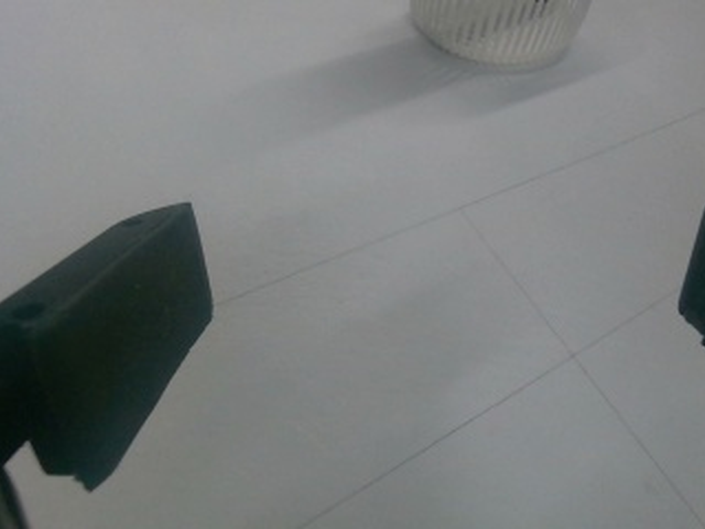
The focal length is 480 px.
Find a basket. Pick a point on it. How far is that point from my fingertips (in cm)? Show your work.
Where the fingertips would meet: pixel (435, 244), depth ≈ 10.8 cm
Basket: pixel (501, 25), depth ≈ 29.5 cm
Ahead = object depth − fingertip depth = 29.5 − 10.8 = 18.7 cm
Right of the fingertips ≈ 4.9 cm
Down from the fingertips ≈ -14.4 cm
Straight-line distance = √(ahead² + right² + down²) = √(18.7² + 4.9² + (-14.4)²) = 24.1 cm
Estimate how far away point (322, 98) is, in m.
0.282
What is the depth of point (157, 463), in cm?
16.7
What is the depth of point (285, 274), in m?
0.215
